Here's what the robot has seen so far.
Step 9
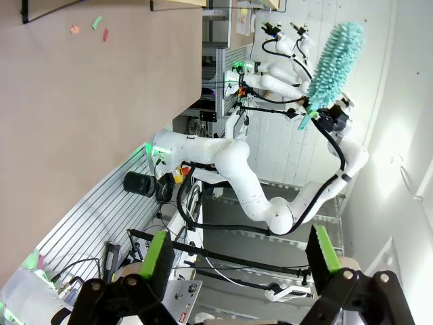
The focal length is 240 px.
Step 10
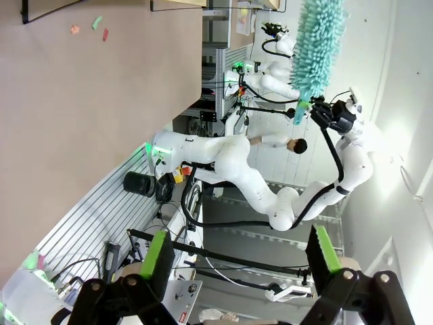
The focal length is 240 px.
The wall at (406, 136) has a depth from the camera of 2081 millimetres.
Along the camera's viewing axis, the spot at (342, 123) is 596 millimetres out.
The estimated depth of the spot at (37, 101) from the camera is 322 millimetres.
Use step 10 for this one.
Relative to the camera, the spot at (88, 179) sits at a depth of 503 millimetres.
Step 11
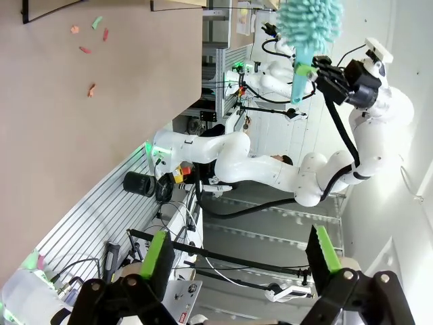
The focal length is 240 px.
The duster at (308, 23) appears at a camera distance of 281 millimetres.
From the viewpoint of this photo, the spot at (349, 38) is 2592 millimetres away.
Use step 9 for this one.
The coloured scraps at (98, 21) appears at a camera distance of 403 millimetres.
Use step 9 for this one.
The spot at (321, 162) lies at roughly 3597 millimetres from the camera.
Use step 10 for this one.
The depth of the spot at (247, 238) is 3142 millimetres.
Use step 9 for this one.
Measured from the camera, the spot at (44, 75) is 320 millimetres away.
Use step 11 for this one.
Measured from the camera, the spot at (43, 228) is 379 millimetres away.
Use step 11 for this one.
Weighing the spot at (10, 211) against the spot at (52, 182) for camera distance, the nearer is the spot at (10, 211).
